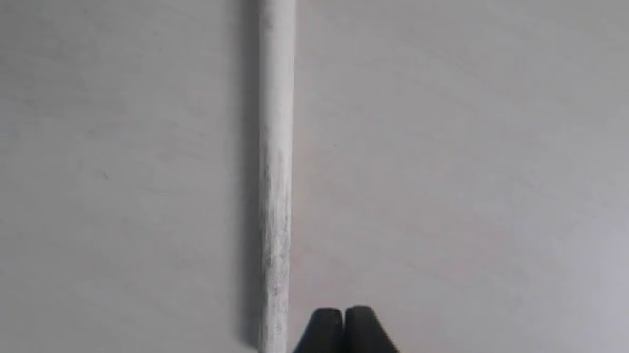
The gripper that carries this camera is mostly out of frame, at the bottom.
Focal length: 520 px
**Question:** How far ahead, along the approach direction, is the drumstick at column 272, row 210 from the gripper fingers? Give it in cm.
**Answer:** 11.0cm

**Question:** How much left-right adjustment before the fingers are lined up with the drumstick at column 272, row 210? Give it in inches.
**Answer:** 1.1in to the left

